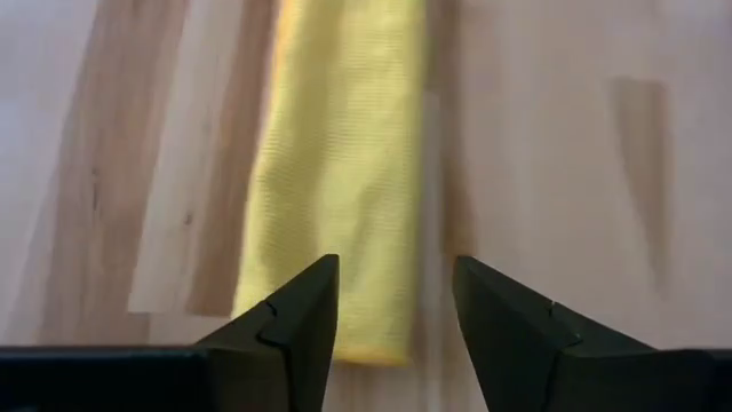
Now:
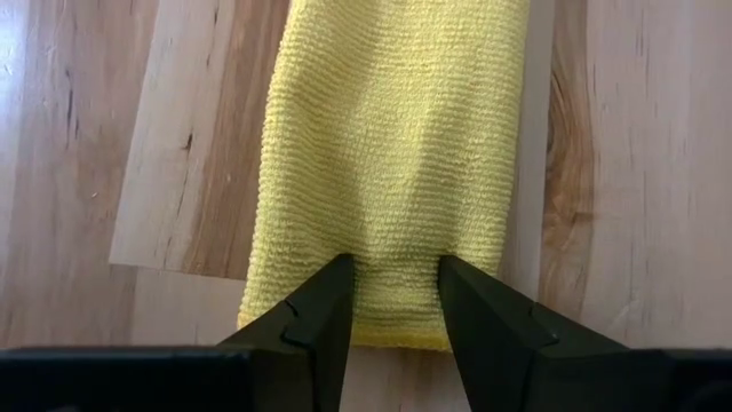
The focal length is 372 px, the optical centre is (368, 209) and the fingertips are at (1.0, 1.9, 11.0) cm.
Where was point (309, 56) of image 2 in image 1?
[279, 153]
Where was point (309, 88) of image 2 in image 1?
[280, 174]
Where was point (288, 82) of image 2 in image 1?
[265, 171]
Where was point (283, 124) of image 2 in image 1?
[261, 200]
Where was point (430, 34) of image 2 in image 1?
[361, 138]
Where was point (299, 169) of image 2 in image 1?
[273, 231]
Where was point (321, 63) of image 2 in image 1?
[289, 157]
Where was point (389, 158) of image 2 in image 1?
[336, 222]
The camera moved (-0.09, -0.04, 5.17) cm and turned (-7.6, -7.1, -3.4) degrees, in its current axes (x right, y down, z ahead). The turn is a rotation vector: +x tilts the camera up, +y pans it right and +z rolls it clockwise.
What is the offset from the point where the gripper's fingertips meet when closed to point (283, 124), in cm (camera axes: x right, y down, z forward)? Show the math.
In image 1: (261, 200)
Lens distortion: small
Without the rotation = (261, 200) rotated by (7.6, 7.1, 3.4) degrees = (311, 146)
Shift in x = 311 - 283 = 28 px
Pixels from centre = 311 - 368 = -57 px
Depth = (focal length · move right - pixels from centre · move ahead) / shift = (372 · (-0.09) - (-57) · 5.17) / 28 = (-33.48 - (-294.69)) / 28 = 261.21 / 28 = 9.3 cm
Right of the camera = (x - centre x) · depth / focal length = (283 - 368) · 9.3 / 372 = -2.1 cm
Down from the camera = (y - centre y) · depth / focal length = (124 - 209) · 9.3 / 372 = -2.1 cm
Offset = (right, down, depth) - fingertips = (-2.1, -2.1, 9.3) - (1.0, 1.9, 11.0) = (-3.1, -4.0, -1.7) cm
Would closing now pinch that exact spot? no
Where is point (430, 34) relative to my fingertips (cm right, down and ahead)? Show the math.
In image 1: (361, 138)
Lens distortion: small
Without the rotation = (361, 138) rotated by (7.6, 7.1, 3.4) degrees = (414, 86)
Shift in y = 86 - 34 = 52 px
Pixels from centre = 86 - 209 = -123 px
Depth = (focal length · move down - pixels from centre · move ahead) / shift = (372 · (-0.04) - (-123) · 5.17) / 52 = (-14.88 - (-635.91)) / 52 = 621.03 / 52 = 11.9 cm
Right of the camera = (x - centre x) · depth / focal length = (430 - 368) · 11.9 / 372 = 2.0 cm
Down from the camera = (y - centre y) · depth / focal length = (34 - 209) · 11.9 / 372 = -5.6 cm
Offset = (right, down, depth) - fingertips = (2.0, -5.6, 11.9) - (1.0, 1.9, 11.0) = (1.0, -7.5, 0.9) cm
Would closing now pinch that exact spot? no
